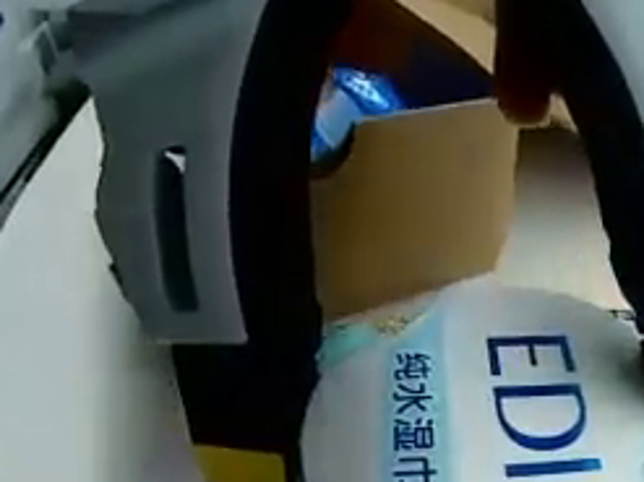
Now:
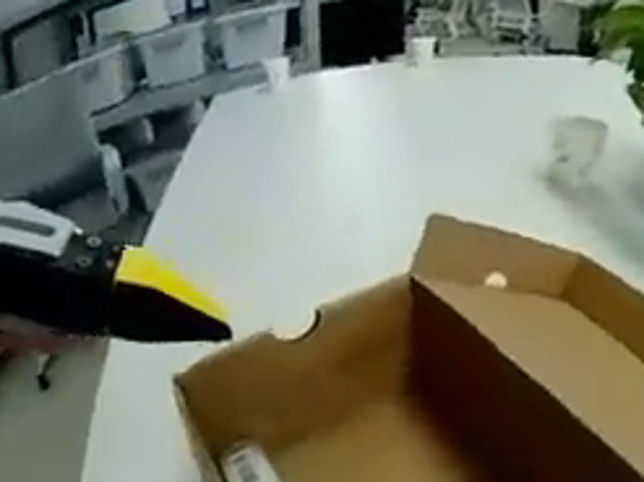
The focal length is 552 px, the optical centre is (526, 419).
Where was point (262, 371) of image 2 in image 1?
hidden
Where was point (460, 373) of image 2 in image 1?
[356, 24]
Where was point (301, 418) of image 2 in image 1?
hidden
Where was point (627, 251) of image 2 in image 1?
hidden
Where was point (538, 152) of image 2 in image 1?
out of view
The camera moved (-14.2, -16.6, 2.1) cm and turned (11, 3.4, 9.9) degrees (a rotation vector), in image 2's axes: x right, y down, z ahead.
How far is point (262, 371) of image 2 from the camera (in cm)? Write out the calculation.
Match in image 1: hidden, so can't triangulate
Depth by eye ≈ 28.3 cm
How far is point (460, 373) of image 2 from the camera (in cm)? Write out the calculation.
Match in image 1: (356, 24)
Lens distortion: too large to triangulate
Depth by eye ≈ 32.0 cm
